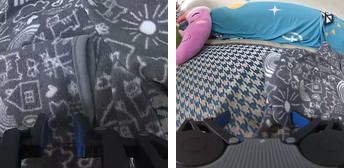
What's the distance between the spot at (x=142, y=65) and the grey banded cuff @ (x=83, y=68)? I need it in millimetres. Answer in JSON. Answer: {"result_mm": 46}
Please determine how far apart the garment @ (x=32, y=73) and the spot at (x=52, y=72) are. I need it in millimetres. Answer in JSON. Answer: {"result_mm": 24}
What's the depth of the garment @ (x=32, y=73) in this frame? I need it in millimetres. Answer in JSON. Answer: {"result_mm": 182}
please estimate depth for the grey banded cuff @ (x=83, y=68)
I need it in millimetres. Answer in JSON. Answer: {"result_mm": 161}
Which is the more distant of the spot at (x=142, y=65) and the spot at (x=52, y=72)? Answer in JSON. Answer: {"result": "spot at (x=52, y=72)"}
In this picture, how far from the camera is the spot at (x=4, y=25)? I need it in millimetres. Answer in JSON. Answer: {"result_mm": 236}
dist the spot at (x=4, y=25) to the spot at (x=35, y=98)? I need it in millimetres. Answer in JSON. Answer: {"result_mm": 121}
